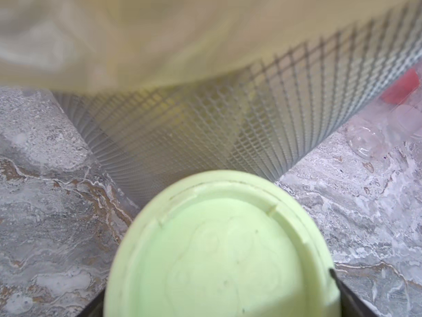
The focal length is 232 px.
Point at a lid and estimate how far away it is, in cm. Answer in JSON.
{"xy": [219, 267], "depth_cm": 7.5}
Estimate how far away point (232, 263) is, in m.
0.08
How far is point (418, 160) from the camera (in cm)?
32.7
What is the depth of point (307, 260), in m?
0.08
